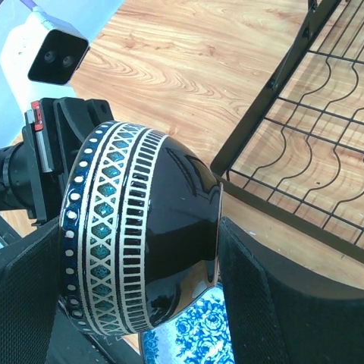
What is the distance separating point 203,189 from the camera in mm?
138

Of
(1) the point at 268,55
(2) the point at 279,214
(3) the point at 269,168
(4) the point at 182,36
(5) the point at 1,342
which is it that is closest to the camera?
(5) the point at 1,342

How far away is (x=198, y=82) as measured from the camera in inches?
22.35

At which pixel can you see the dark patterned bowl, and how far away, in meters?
(141, 228), 0.118 meters

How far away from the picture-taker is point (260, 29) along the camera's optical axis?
1.880 ft

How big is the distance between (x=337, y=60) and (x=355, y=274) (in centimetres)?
29.6

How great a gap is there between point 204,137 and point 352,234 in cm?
24.5

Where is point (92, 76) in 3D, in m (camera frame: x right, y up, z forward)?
(-0.187, 0.219, 0.664)

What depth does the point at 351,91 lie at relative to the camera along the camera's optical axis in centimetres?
45.5

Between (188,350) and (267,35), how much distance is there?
1.637 feet

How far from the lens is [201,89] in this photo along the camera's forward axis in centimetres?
56.0

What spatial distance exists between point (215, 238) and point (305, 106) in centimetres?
38.1

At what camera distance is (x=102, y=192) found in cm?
11.8

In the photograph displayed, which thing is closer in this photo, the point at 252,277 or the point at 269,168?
the point at 252,277

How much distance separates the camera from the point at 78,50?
239 mm

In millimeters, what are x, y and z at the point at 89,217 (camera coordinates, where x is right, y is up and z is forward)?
(-34, -13, 116)

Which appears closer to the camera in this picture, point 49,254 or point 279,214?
point 49,254

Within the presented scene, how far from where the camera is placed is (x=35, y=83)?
228 millimetres
